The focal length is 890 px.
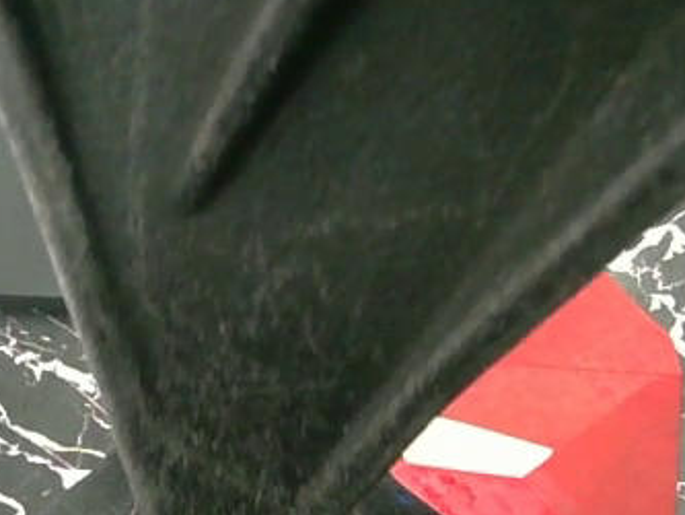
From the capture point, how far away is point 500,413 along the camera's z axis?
0.38 metres

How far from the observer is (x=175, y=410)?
6.7 centimetres

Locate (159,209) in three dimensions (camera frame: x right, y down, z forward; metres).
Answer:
(-0.013, -0.003, 0.061)

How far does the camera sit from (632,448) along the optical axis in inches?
14.37

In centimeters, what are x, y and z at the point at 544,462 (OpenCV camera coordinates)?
(8.2, 8.4, 36.9)

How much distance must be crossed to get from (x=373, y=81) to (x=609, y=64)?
1.4cm

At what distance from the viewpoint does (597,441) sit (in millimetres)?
368

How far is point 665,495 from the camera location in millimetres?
357

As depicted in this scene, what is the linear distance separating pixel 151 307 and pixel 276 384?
0.035 feet

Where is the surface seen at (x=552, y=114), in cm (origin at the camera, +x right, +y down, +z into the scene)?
(1.3, -0.9, 5.7)

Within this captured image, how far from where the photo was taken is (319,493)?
6.9 cm

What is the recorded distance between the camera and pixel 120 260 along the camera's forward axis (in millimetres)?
62

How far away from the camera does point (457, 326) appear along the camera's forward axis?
6.1cm

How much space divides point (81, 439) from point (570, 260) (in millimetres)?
400

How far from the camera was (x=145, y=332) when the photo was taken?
0.07 m
